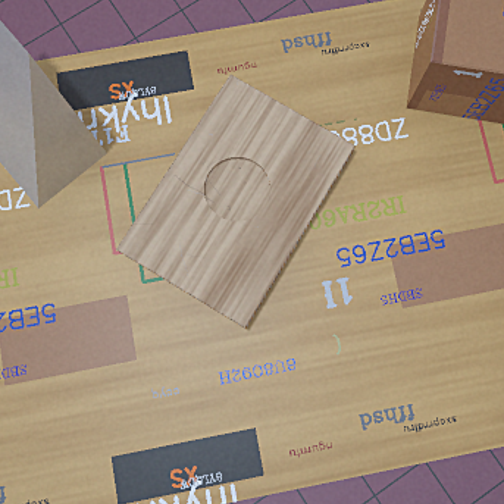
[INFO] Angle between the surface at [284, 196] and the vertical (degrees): 90
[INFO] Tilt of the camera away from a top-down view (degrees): 9
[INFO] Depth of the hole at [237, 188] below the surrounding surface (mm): 3
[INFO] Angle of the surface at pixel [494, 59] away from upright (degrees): 90
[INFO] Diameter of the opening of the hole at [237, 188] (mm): 32
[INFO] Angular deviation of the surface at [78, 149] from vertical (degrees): 0
